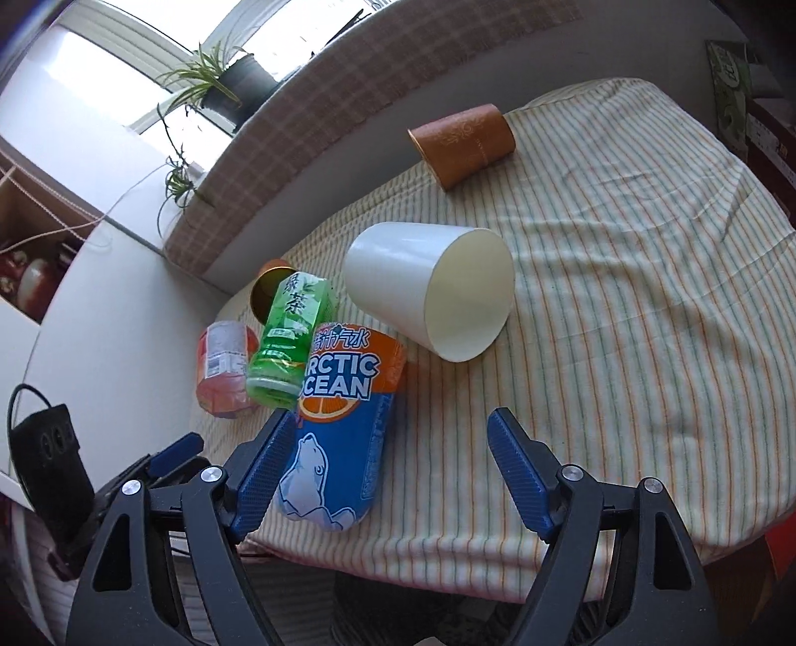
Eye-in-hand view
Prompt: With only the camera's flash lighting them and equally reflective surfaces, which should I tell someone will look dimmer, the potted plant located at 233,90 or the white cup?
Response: the potted plant

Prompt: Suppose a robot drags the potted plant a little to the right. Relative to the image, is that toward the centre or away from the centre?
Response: toward the centre

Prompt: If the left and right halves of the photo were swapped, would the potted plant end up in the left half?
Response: no

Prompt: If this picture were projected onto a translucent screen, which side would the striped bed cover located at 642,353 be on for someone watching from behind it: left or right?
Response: left

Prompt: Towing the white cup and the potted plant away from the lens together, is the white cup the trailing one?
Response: yes

